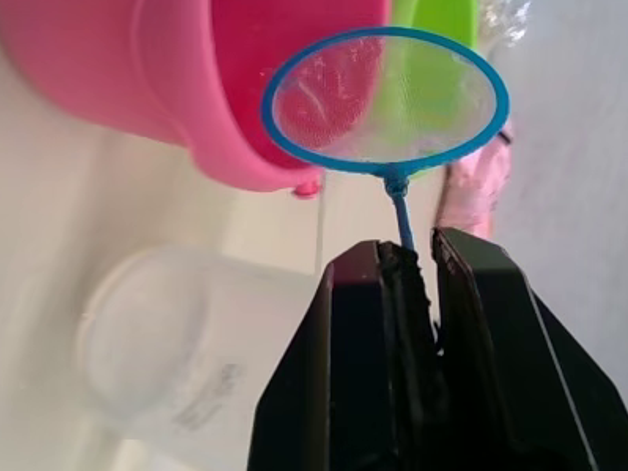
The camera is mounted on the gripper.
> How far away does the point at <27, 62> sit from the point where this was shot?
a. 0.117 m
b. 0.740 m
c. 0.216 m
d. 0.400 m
c.
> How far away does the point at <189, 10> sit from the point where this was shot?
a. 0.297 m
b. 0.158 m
b.
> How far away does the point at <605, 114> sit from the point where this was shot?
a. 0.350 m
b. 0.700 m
b.
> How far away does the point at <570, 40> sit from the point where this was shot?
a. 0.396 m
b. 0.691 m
b.
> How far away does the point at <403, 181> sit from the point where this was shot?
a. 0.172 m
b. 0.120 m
a.
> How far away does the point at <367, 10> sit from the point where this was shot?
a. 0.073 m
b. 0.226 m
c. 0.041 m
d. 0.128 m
b.
